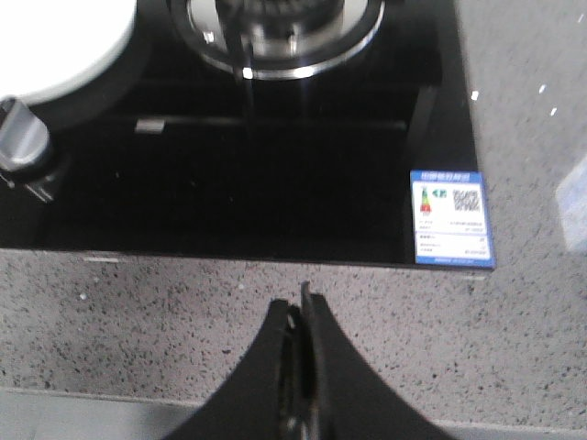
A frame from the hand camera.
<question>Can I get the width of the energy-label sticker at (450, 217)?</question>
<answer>Around 4.7 centimeters, I'd say.</answer>
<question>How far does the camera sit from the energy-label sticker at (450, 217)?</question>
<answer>29.2 centimeters.</answer>
